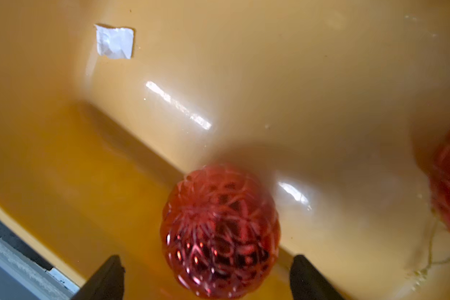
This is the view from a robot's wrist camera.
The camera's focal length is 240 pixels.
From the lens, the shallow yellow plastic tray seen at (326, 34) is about 11 centimetres away.
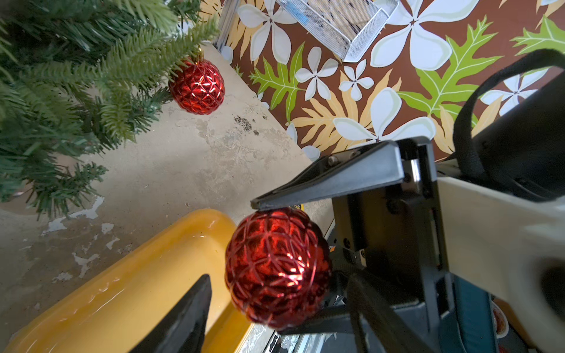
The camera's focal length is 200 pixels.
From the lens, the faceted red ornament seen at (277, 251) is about 10 centimetres away.
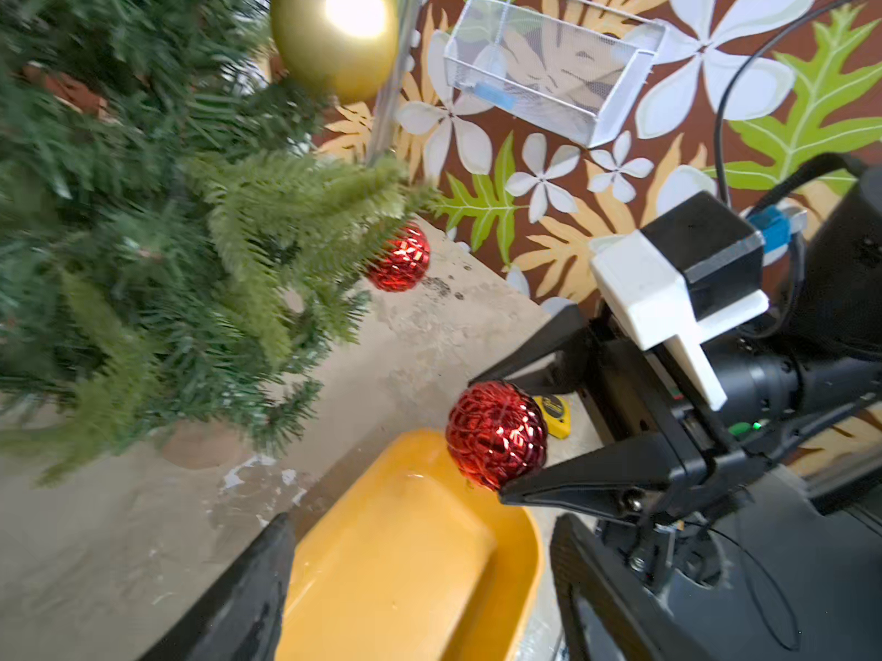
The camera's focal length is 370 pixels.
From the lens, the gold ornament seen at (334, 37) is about 16 centimetres away.
